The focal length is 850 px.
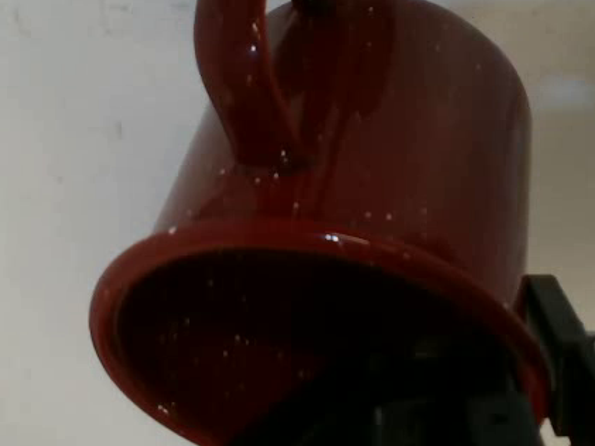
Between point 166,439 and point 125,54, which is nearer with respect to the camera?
point 125,54

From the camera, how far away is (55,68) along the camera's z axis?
384 millimetres

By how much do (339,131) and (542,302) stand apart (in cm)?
5.0

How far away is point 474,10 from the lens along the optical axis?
305 mm

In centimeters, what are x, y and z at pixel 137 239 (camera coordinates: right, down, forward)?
(-7.3, 0.7, 40.1)

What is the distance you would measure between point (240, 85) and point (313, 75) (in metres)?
0.032

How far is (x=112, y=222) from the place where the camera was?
1.319ft

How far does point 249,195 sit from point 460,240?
0.115 ft

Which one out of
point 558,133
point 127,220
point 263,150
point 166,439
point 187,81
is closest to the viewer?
point 263,150

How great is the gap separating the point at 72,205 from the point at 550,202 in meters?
0.218

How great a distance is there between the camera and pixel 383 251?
12.7 cm

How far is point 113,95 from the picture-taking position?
1.238 feet

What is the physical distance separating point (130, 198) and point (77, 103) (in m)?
0.048

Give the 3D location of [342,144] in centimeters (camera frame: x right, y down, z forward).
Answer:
(0.8, -1.3, 14.2)

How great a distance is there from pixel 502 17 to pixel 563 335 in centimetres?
18.6

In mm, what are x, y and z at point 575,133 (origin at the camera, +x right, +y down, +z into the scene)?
(102, -33, 307)

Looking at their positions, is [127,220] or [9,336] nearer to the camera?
[127,220]

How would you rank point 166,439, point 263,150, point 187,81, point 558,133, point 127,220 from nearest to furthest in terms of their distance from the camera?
point 263,150 → point 558,133 → point 187,81 → point 127,220 → point 166,439

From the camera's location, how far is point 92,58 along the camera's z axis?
37.5 cm

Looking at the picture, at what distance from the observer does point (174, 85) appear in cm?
36.4

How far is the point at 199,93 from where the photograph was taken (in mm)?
361

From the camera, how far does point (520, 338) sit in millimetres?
140

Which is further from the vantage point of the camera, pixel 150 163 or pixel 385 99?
pixel 150 163
